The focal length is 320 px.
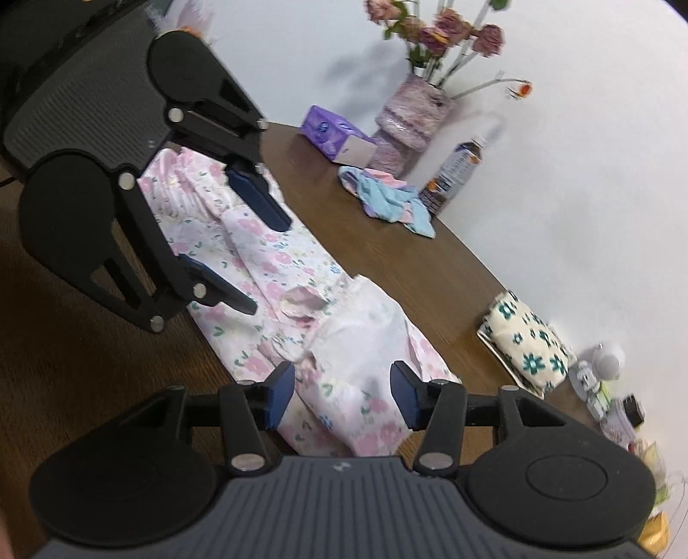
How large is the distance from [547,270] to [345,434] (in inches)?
24.51

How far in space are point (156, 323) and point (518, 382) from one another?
44.7 centimetres

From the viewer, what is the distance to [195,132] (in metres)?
0.124

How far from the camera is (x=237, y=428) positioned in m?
0.071

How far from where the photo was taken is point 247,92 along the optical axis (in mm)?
1063

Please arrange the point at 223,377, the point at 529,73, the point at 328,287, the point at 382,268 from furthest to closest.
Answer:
the point at 529,73 > the point at 382,268 > the point at 328,287 > the point at 223,377

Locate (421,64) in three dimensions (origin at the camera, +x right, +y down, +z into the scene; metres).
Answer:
(0.166, -0.486, 0.552)

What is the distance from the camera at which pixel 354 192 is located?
521mm

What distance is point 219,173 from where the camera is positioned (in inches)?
11.61

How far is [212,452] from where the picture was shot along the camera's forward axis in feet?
0.516

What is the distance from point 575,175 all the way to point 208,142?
2.265 feet

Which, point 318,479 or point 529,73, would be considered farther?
point 529,73

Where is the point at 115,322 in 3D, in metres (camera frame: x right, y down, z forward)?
(-0.154, 0.021, 0.177)

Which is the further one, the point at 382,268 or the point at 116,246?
the point at 382,268

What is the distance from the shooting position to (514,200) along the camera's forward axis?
2.015 feet

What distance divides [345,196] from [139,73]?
1.416ft

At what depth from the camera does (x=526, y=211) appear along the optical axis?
23.70 inches
